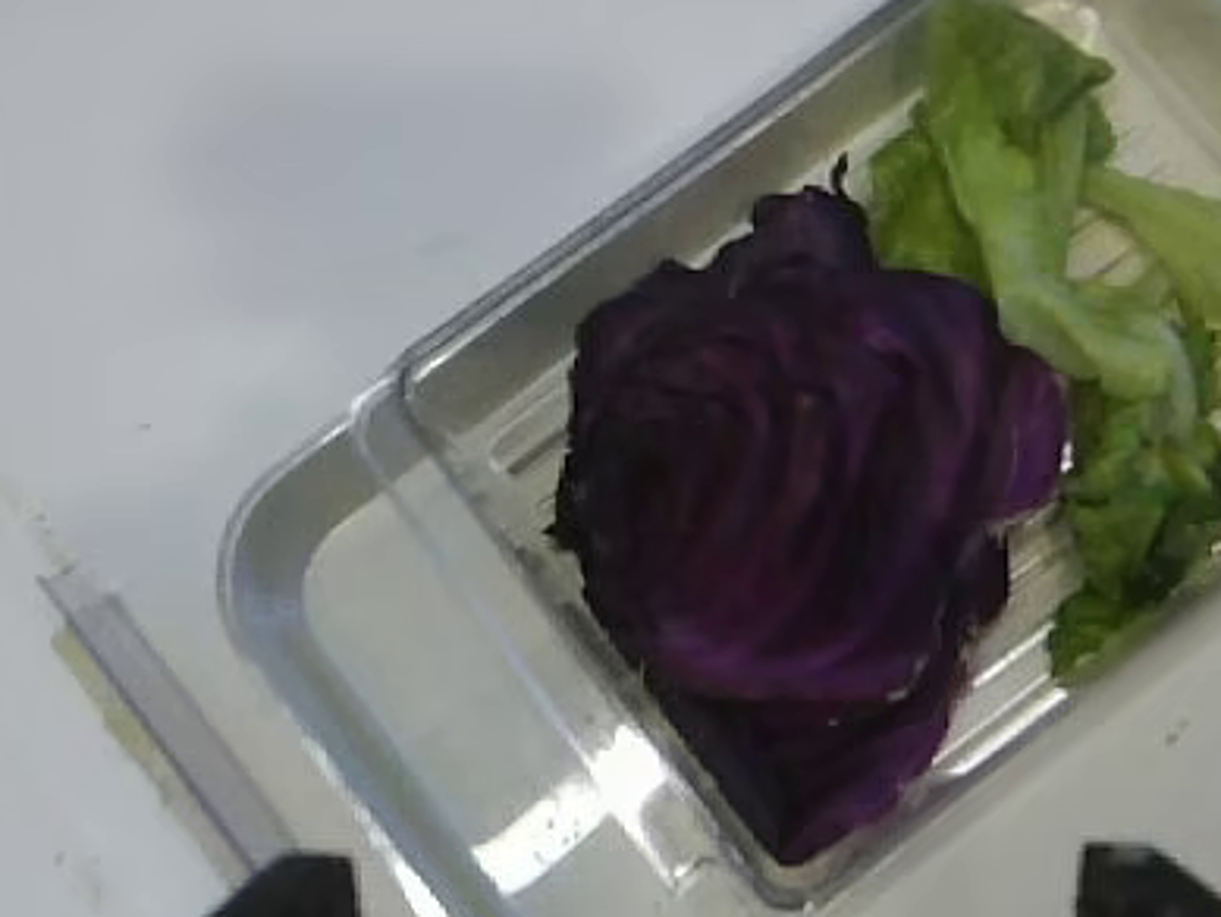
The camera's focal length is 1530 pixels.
<question>For the dark purple cabbage leaf at pixel [811, 431], is its width over 5 centimetres?</question>
<answer>Yes</answer>
